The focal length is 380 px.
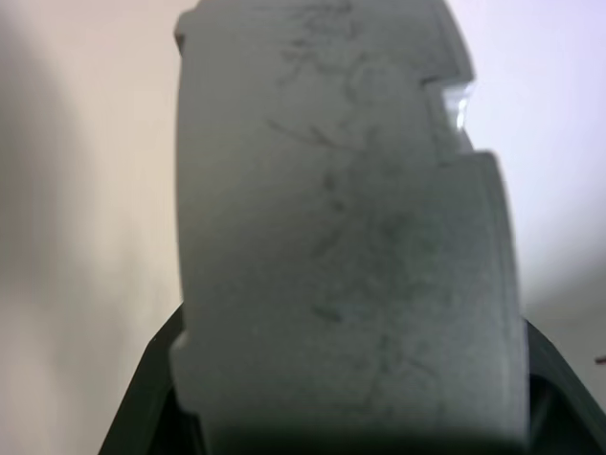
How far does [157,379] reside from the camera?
6.5 cm

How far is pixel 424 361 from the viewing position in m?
0.054

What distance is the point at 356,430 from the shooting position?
5.6 centimetres

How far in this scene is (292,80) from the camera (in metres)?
0.058

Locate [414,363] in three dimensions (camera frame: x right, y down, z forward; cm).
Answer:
(1.6, 1.9, 5.4)

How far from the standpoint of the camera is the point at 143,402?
0.062m

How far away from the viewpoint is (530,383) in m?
0.065

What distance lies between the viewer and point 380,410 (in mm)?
55

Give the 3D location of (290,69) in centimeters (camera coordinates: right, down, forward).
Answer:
(-0.2, -2.5, 5.9)

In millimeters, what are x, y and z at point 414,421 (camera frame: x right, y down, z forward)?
(16, 28, 55)

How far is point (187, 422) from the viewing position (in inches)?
2.41

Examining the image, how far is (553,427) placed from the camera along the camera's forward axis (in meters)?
0.063
